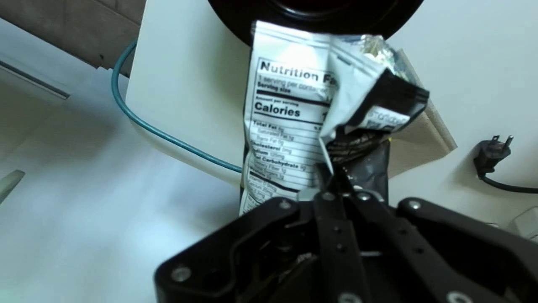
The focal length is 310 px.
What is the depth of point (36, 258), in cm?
80.1
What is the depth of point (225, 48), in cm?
34.3
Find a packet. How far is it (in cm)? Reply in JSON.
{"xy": [333, 97], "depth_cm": 14.6}
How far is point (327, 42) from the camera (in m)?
0.141
